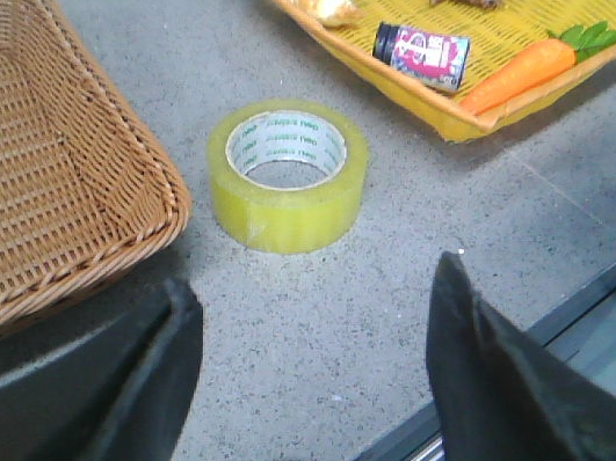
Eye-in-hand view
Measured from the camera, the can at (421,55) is 46.5 cm away.
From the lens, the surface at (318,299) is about 36.7 cm away.
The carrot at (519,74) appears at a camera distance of 46.3 cm.
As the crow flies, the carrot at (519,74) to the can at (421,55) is 8.3 cm.
